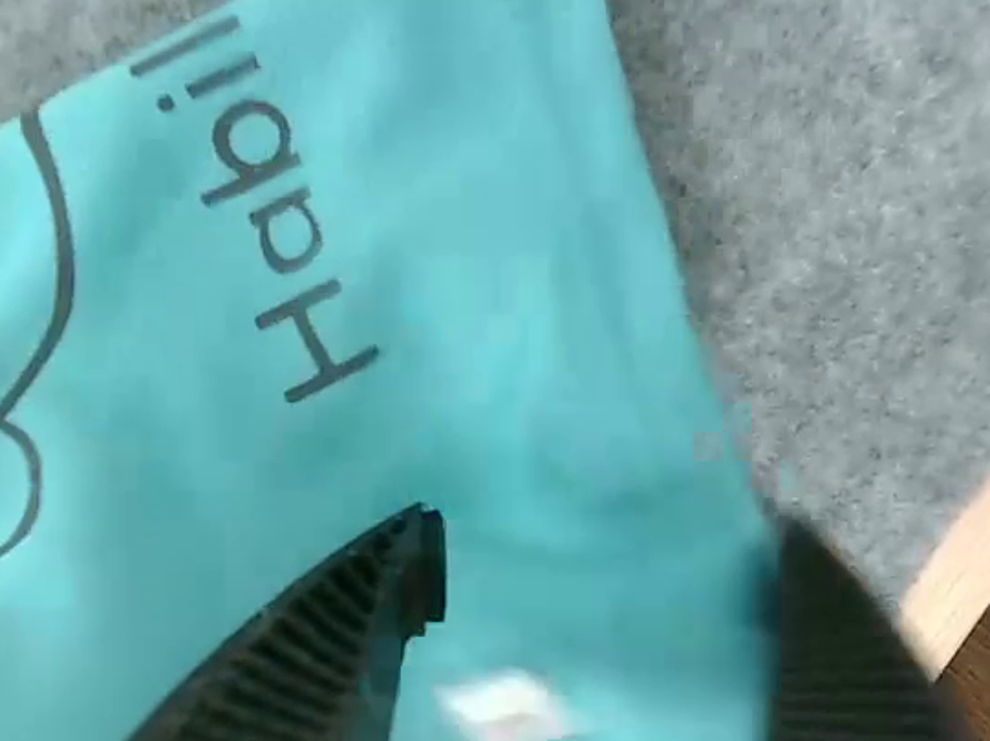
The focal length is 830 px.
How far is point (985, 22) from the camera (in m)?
0.15
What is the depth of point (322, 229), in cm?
14.3
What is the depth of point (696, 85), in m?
0.15
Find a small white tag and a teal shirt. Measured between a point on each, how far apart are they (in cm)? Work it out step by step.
Small white tag: pixel (498, 710), depth ≈ 15.7 cm
Teal shirt: pixel (392, 359), depth ≈ 14.3 cm
Difference across the image ≈ 6.8 cm
Depth difference = 15.7 - 14.3 = 1.4 cm
Straight-line distance = sqrt(difference across the image^2 + depth difference^2) = sqrt(6.8^2 + 1.4^2) = 6.9 cm
